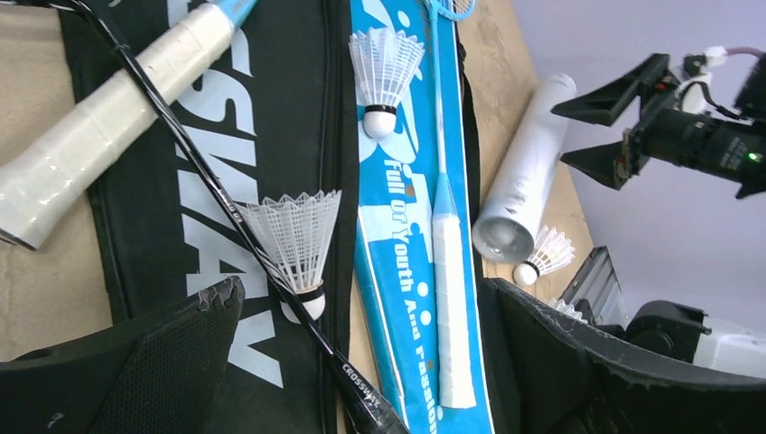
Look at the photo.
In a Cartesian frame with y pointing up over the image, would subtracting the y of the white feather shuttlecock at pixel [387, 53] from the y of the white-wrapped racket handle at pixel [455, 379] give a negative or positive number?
Negative.

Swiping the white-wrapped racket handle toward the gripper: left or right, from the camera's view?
Left.

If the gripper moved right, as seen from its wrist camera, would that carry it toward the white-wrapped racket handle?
Yes.

